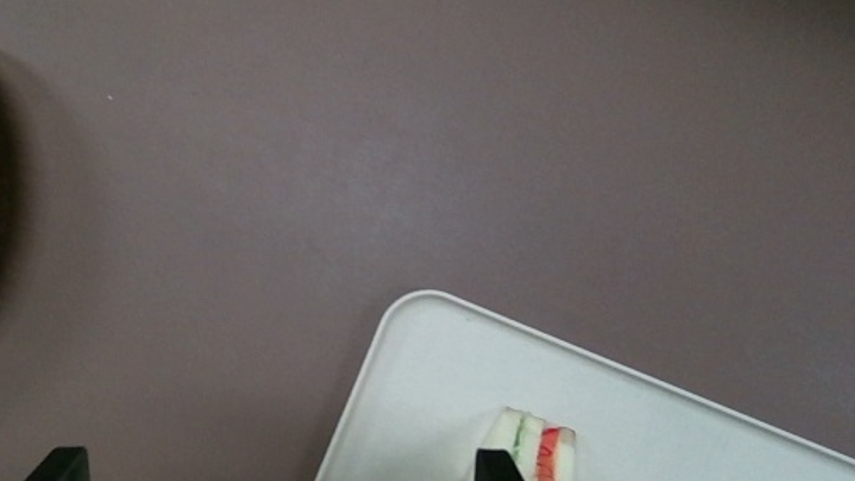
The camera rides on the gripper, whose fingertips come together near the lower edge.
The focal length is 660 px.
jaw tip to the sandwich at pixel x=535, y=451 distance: 29.0 cm
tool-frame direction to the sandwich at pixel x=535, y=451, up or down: down
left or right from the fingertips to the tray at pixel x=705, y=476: right
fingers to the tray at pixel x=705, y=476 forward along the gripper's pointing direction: 22.8 cm
